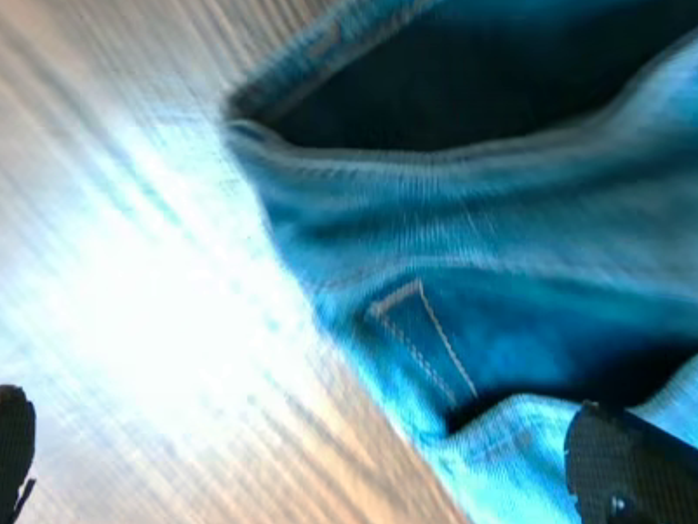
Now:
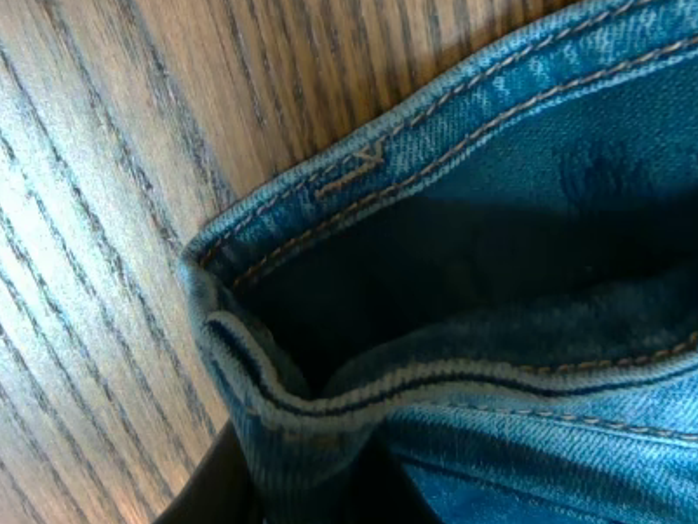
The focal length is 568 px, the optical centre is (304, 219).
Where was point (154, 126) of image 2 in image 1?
[124, 183]
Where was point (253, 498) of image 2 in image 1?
on the gripper
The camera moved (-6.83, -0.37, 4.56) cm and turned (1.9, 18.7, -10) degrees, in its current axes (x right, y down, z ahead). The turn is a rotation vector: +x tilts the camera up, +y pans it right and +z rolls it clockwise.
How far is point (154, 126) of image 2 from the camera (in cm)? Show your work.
Match in image 1: (124, 183)
Lens distortion: small
With the camera's turn undone = (124, 183) rotated by (-1.9, -18.7, 10) degrees = (-101, 143)
Shift in x = -101 - 154 = -255 px
Pixels from centre = -101 - 304 = -405 px
Depth = (focal length * move right - pixels from centre * move ahead) / shift = (568 * (-6.83) - (-405) * 4.56) / (-255) = (-3879.44 - (-1846.8)) / (-255) = -2032.64 / (-255) = 8.0 cm
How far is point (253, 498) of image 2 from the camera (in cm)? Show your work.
Match in image 1: it moves with the camera, so can't triangulate
Estimated depth ~ 6.6 cm
